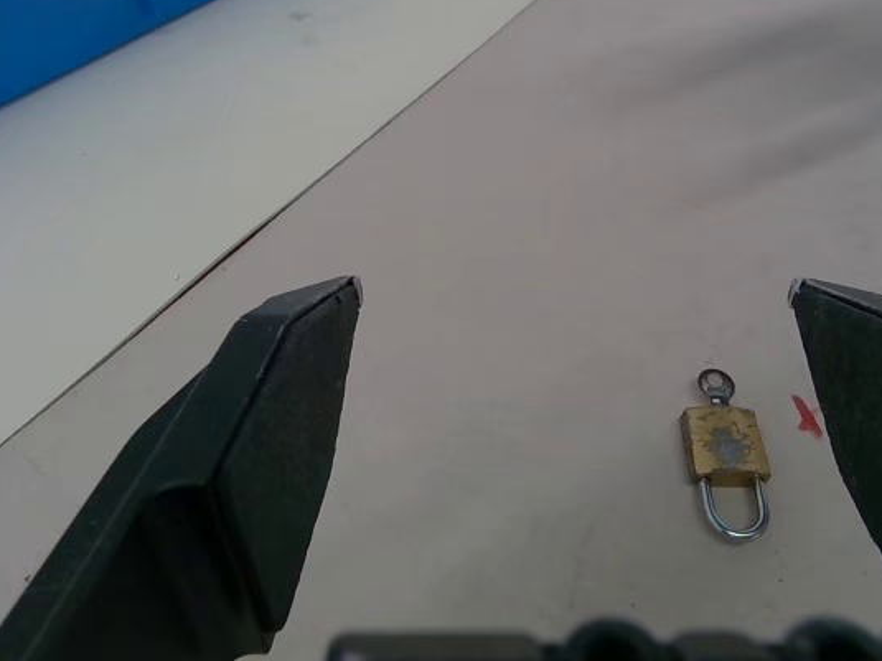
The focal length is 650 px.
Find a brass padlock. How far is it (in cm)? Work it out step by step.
Location: (719, 431)
Opposite edges: (702, 372), (748, 539)
Size in pixels = sqrt((748 - 702)**2 + (539 - 372)**2) = 173 px
Real size ~ 5.4 cm
Distance from the camera = focal length * real size / size in pixels = 650 * 5.4 / 173 = 20.3 cm
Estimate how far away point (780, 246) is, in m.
0.26
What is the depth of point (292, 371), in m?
0.07
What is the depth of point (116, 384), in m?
0.21
